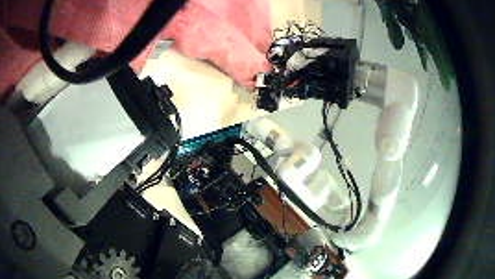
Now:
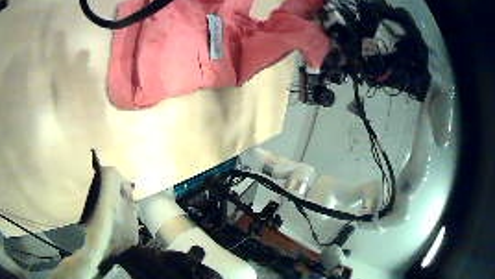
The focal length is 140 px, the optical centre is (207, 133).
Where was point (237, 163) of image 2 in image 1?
[242, 131]
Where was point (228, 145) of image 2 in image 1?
[222, 115]
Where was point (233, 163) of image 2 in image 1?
[238, 130]
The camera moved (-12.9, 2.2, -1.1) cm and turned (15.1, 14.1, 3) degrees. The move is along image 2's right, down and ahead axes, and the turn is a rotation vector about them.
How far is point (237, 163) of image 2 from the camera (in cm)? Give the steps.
Same point in image 1: (242, 131)
Lens distortion: small
Corrected for the turn = (242, 131) rotated by (-15.1, -14.1, -3) degrees = (208, 167)
Parallax in x = 208 - 237 = -29 px
Pixels from centre = 208 - 207 = 1 px
Depth = (focal length · move right - pixels from centre · move ahead) / parallax = (140 · (-12.9) - 1 · (-1.1)) / (-29) = (-1806 - (-1.1)) / (-29) = -1804.9 / (-29) = 62.2 cm
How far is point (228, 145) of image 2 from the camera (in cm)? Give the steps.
Same point in image 1: (222, 115)
Lens distortion: small
Corrected for the turn = (222, 115) rotated by (-15.1, -14.1, -3) degrees = (187, 152)
Parallax in x = 187 - 228 = -41 px
Pixels from centre = 187 - 207 = -20 px
Depth = (focal length · move right - pixels from centre · move ahead) / parallax = (140 · (-12.9) - (-20) · (-1.1)) / (-41) = (-1806 - 22) / (-41) = -1828 / (-41) = 44.6 cm
